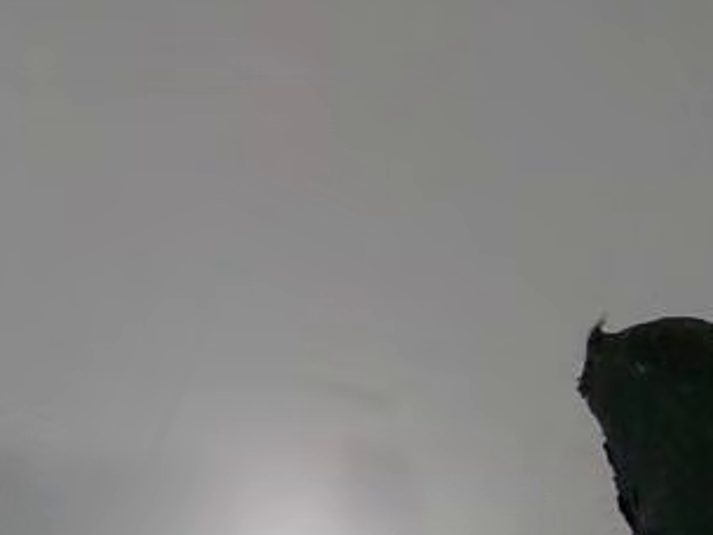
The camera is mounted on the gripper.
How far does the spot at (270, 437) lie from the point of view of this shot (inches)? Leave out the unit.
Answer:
7.7
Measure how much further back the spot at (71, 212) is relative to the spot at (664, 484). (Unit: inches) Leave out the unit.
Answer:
6.6
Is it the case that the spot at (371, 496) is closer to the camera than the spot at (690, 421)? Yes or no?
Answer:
no
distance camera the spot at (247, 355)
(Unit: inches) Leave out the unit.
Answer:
8.5
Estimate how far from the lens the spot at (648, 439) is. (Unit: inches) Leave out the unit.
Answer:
3.7
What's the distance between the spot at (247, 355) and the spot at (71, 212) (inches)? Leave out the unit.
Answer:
3.1
